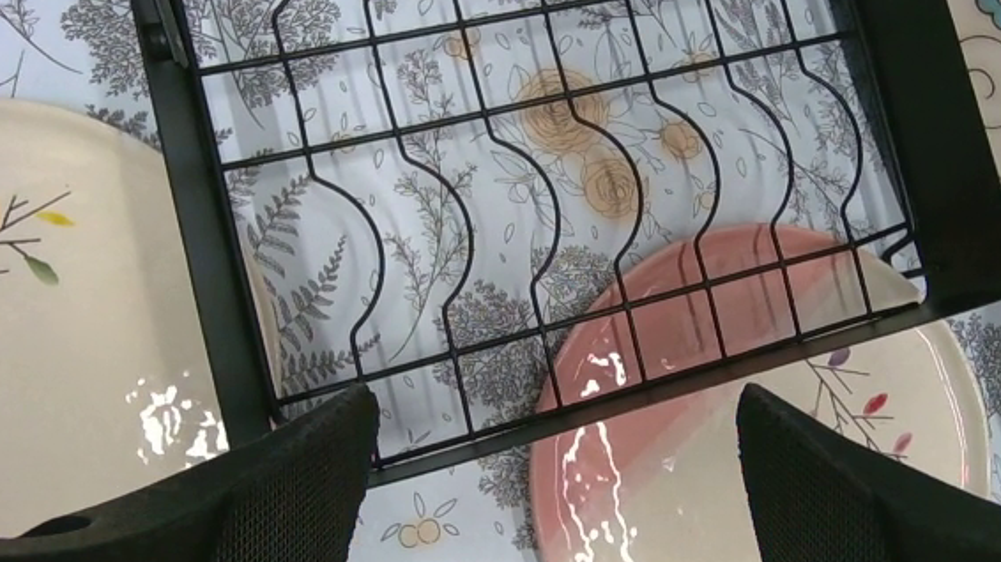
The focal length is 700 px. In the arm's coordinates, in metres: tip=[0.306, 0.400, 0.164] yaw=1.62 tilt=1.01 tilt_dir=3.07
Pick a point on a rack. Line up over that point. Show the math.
Rack: at (908, 115)
Spot straight below the gripper: (496, 400)
Gap right in the image ≈ 0.169 m
Gap up in the image ≈ 0.119 m
Image right, in the arm's axes = (cos(yaw), sin(yaw)) = (cos(1.62), sin(1.62)) = (-0.049, 0.999)
Image up, in the arm's axes = (-sin(yaw), cos(yaw)) = (-0.999, -0.049)
Move = gap right × image right + gap up × image up = 0.169 × (-0.049, 0.999) + 0.119 × (-0.999, -0.049) = (-0.127, 0.163) m
New position = tip + move = (0.306, 0.400) + (-0.127, 0.163) = (0.179, 0.563) m
Length of the move = √((-0.127)² + 0.163²) = 0.207 m
Already lined up (within 0.02 m)? 0.207 ≥ 0.02, so no
